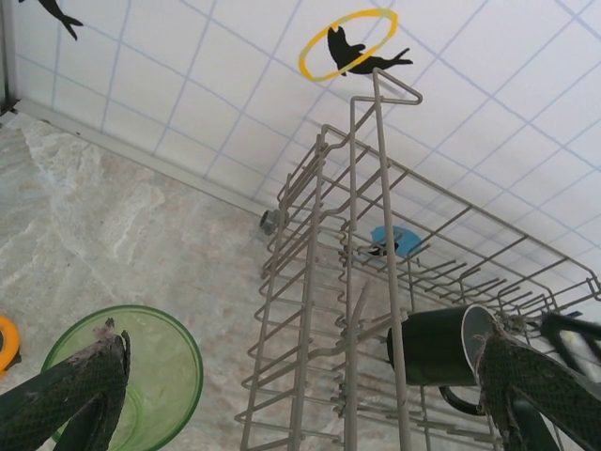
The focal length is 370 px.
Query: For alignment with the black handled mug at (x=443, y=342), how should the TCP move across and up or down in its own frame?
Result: To center the black handled mug at (x=443, y=342) on the tool axis, the gripper moves 14.1 cm right and 19.6 cm down.
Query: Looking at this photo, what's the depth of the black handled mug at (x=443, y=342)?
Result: The camera is 36.5 cm from the black handled mug at (x=443, y=342).
